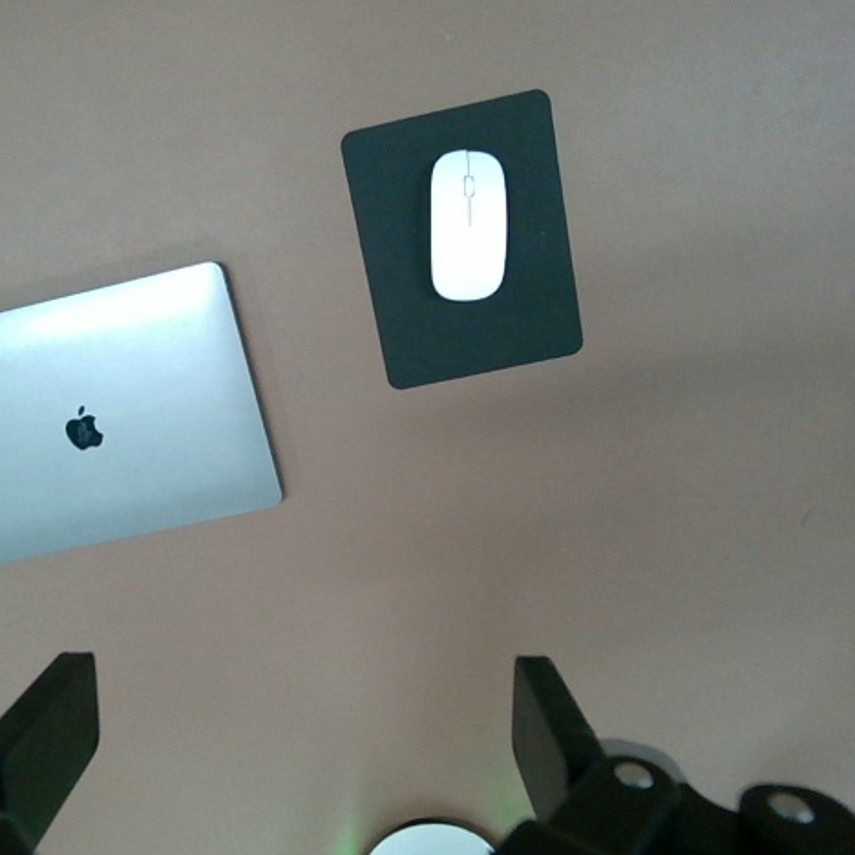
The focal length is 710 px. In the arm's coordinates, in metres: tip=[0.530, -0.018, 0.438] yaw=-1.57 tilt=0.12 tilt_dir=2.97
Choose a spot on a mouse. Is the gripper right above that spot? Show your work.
Mouse: at (468, 225)
Spot straight below the gripper: (347, 388)
Gap right in the picture ≈ 0.095 m
Gap up in the picture ≈ 0.128 m
Picture right, in the arm's axes = (cos(yaw), sin(yaw)) = (cos(-1.57), sin(-1.57)) = (0.001, -1.000)
Picture up, in the arm's axes = (-sin(yaw), cos(yaw)) = (1.000, 0.001)
Move = gap right * picture right + gap up * picture up = 0.095 * (0.001, -1.000) + 0.128 * (1.000, 0.001) = (0.128, -0.095) m
Target = tip + move = (0.530, -0.018) + (0.128, -0.095) = (0.658, -0.113) m
Distance to move = sqrt(0.128^2 + (-0.095)^2) = 0.159 m
Lined up (within 0.02 m)? 0.159 >= 0.02, so no
